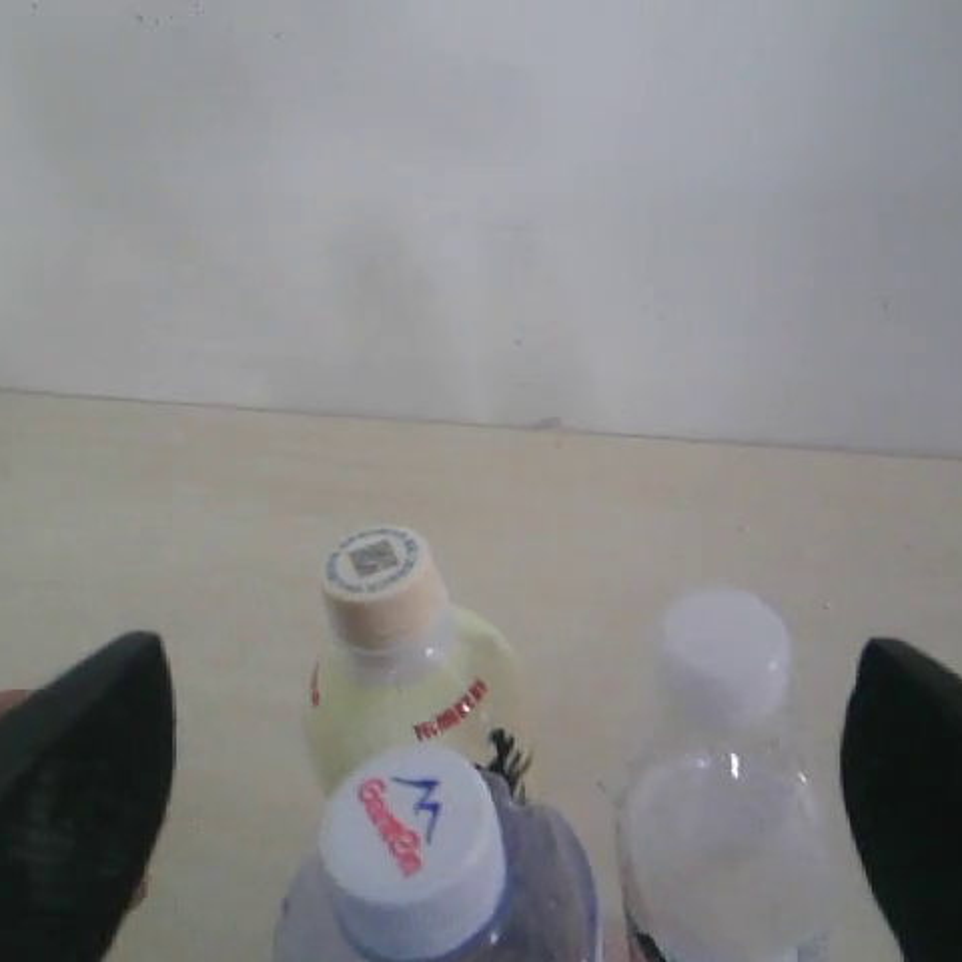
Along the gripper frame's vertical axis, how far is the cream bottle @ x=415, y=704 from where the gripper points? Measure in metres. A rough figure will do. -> down: 0.08
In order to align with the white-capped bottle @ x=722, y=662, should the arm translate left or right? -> right
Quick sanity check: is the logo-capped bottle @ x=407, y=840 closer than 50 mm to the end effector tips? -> no
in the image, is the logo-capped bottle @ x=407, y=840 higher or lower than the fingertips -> lower
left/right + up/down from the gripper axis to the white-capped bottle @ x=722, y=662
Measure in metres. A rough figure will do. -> right: 0.05 / down: 0.06
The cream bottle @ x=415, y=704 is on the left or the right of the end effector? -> left
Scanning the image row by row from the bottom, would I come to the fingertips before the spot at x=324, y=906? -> no
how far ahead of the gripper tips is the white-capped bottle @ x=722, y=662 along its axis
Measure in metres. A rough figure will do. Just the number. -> 0.10
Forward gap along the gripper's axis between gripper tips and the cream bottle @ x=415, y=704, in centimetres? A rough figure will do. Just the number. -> 12
